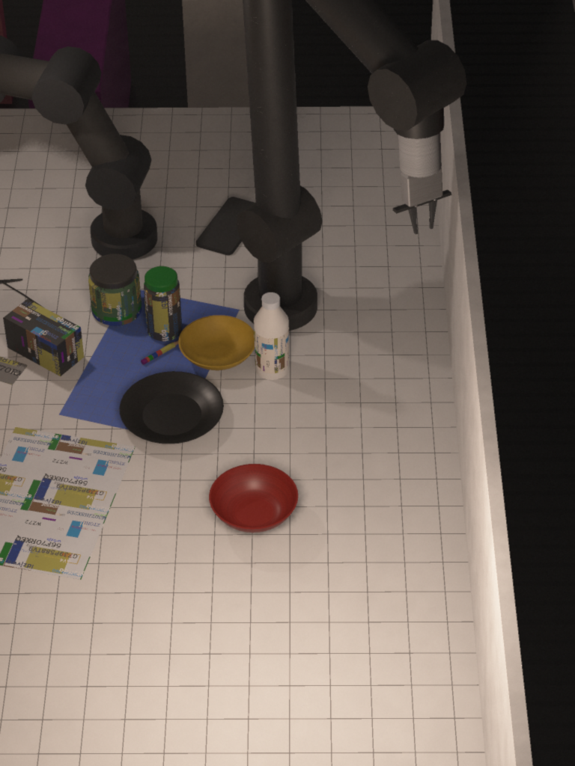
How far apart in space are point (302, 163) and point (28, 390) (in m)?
0.793

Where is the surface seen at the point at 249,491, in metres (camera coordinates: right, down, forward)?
(-0.061, 0.175, 3.090)

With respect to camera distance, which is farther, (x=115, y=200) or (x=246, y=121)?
(x=246, y=121)

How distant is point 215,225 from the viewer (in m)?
3.584

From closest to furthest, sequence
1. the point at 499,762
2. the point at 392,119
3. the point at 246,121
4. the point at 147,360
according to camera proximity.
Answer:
the point at 499,762
the point at 392,119
the point at 147,360
the point at 246,121

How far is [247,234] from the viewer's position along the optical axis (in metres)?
3.279

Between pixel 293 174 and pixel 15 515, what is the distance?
2.384ft

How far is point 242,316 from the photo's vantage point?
341.1 centimetres

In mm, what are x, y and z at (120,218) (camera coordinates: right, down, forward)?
(-303, -299, 3485)

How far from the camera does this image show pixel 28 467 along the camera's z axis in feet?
10.315

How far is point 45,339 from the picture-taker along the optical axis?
326.3cm

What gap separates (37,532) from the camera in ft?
9.973

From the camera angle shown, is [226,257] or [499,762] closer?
[499,762]

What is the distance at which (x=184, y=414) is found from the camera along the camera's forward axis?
3.224 m

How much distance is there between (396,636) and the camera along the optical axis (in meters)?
2.880

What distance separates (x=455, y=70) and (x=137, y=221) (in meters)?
0.867

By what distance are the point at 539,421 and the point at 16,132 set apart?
1.417 metres
